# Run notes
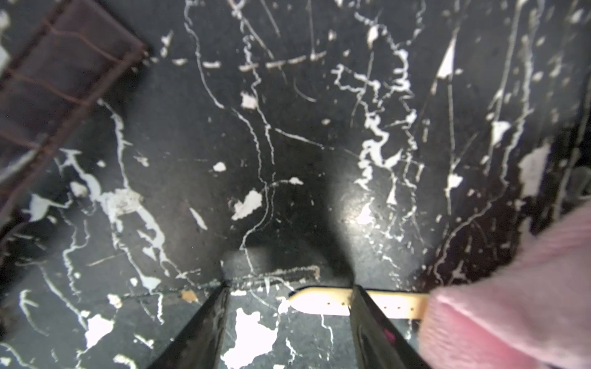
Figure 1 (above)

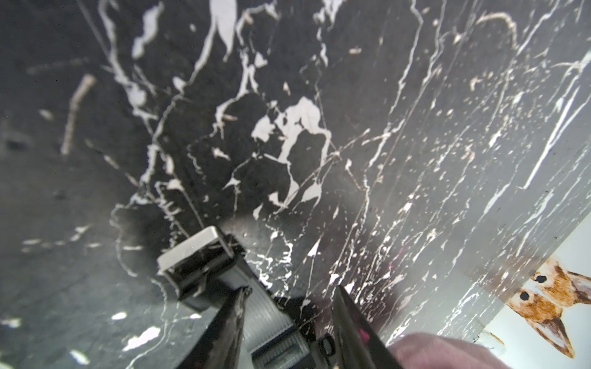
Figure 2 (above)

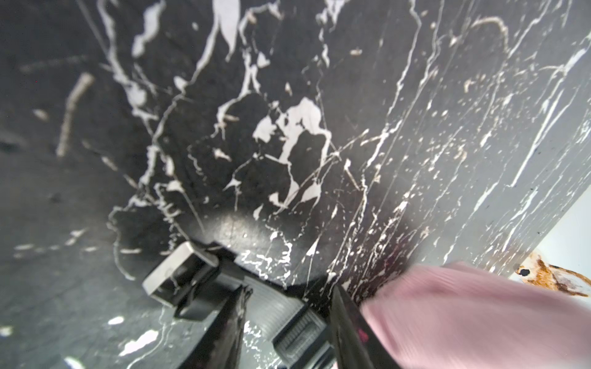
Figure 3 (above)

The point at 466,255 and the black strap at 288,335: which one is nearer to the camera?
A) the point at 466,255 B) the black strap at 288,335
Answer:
B)
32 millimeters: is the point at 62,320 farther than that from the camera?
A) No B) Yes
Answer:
B)
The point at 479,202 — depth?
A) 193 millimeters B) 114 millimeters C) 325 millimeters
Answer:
A)
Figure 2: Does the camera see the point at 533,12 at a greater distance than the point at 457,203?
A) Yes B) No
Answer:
B)
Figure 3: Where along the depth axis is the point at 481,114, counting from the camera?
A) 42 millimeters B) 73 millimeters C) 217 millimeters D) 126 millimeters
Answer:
D)
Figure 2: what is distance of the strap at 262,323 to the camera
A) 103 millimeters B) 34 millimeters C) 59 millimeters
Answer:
A)
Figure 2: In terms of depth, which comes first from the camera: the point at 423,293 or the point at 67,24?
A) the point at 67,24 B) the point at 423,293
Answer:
A)
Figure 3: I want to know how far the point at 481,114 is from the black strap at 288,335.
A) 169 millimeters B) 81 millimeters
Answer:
A)
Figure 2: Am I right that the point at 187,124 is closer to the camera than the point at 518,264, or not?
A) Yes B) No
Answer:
A)
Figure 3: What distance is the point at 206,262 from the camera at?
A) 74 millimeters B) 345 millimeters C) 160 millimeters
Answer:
A)
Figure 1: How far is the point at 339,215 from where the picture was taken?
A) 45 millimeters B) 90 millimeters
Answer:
B)
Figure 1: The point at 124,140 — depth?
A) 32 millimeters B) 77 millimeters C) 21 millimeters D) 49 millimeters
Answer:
B)
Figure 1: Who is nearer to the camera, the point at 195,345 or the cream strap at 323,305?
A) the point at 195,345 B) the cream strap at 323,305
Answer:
A)
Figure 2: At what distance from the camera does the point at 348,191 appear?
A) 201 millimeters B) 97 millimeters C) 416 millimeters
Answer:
B)
